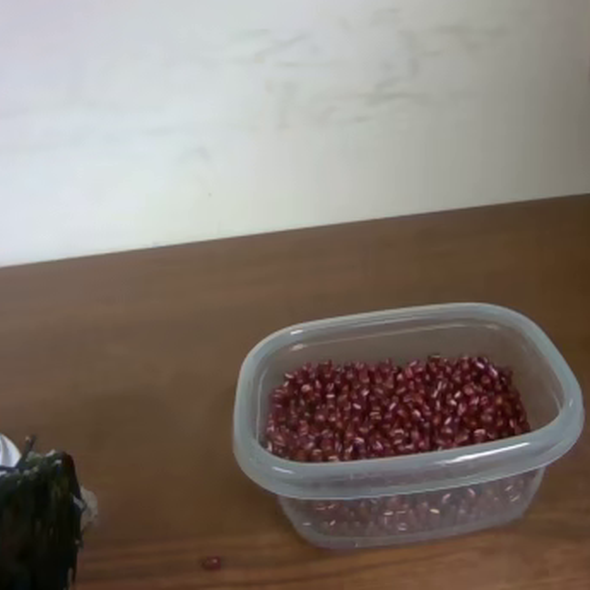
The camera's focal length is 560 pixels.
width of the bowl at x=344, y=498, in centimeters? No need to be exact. Looks like 16 centimeters.
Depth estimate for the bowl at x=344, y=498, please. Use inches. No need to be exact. 9 inches.
